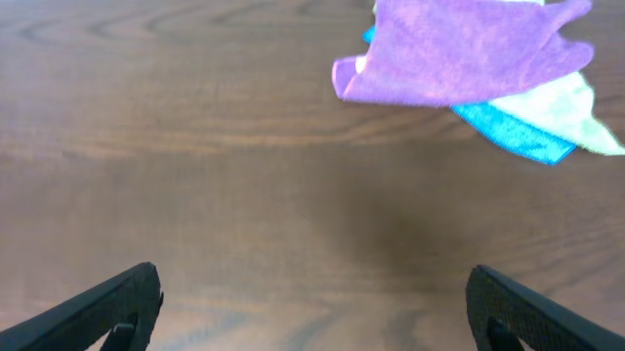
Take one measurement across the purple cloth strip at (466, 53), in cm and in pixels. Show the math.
Physical size ≈ 26.5 cm
Endpoints: (367, 53), (593, 53)
Size in pixels = 593 - 367 = 226 px
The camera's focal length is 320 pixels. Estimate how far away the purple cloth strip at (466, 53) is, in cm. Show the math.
Depth = focal length · physical size / size in pixels = 320 · 26.5 / 226 = 37.5 cm
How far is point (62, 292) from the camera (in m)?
0.303
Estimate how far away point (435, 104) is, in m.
0.384
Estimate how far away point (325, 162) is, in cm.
35.9
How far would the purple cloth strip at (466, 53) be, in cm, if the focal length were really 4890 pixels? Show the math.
Depth = focal length · physical size / size in pixels = 4890 · 26.5 / 226 = 573.4 cm
